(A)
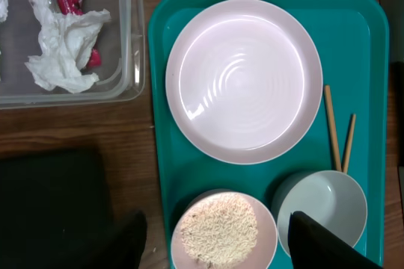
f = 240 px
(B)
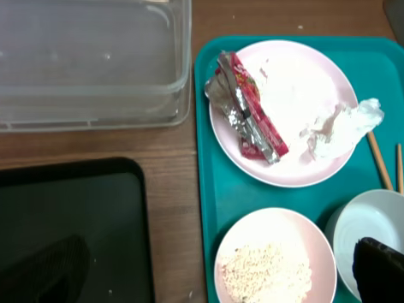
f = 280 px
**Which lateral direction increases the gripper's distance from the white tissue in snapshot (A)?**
Right

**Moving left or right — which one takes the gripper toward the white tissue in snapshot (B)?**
Right

